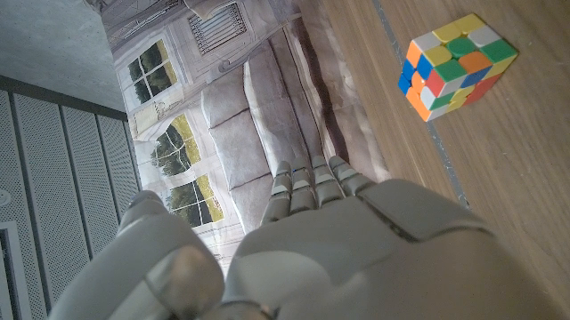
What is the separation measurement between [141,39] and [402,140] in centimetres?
94.9

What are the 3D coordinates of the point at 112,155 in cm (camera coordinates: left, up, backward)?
(116.8, 6.1, -138.6)

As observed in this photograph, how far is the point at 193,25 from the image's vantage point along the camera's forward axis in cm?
71.9

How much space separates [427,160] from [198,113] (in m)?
0.59

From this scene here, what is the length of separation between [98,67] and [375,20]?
146.3 centimetres

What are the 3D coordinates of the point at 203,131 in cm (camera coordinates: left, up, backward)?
(23.8, 9.5, -61.6)

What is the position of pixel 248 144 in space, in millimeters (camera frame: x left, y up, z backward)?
(95, 54, -584)

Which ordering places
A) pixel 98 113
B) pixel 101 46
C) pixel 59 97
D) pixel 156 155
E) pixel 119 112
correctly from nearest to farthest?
1. pixel 156 155
2. pixel 101 46
3. pixel 59 97
4. pixel 98 113
5. pixel 119 112

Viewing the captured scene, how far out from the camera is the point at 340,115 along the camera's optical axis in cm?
57.8

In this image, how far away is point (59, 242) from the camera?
3.284ft

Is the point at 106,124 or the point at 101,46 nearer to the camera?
the point at 101,46

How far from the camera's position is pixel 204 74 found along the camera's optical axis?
27.86 inches

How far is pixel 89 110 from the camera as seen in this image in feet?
4.36

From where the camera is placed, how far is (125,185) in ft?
4.61

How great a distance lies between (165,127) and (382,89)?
65.5cm

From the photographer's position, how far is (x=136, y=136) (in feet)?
2.48

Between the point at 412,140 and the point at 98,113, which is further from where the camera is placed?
the point at 98,113

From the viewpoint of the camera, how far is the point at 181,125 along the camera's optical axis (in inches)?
25.04

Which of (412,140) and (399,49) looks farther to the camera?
(412,140)

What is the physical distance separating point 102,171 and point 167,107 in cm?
95.7

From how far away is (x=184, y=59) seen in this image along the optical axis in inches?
28.47

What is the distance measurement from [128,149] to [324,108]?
1.59 metres

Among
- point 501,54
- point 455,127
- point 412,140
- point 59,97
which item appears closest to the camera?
point 501,54
